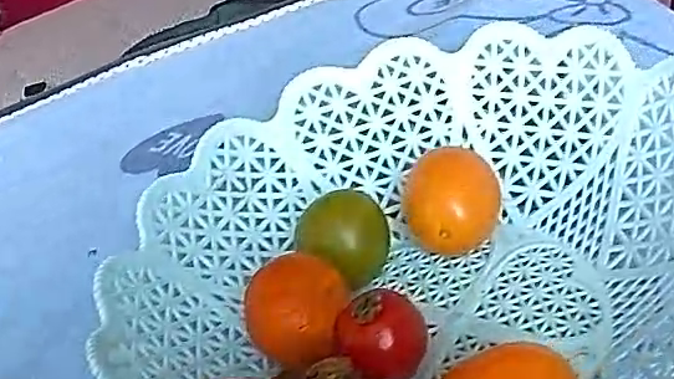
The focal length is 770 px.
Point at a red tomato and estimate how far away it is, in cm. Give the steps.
Pixel: (379, 332)
Endpoints: (350, 302), (417, 368)
Span in pixels = √((417 − 350)² + (368 − 302)²) = 94 px
Real span ≈ 2.9 cm
Distance from the camera = focal length × real span / span in pixels = 770 × 2.9 / 94 = 23.8 cm
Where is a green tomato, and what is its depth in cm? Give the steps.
Pixel: (346, 226)
Endpoints: (311, 205), (384, 260)
Span in pixels = √((384 − 311)² + (260 − 205)²) = 91 px
Real span ≈ 3.3 cm
Distance from the camera = focal length × real span / span in pixels = 770 × 3.3 / 91 = 27.9 cm
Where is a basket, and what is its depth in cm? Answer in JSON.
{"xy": [643, 242], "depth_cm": 23.0}
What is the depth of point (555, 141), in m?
0.268
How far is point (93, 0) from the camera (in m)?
2.146
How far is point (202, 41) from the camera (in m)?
0.529
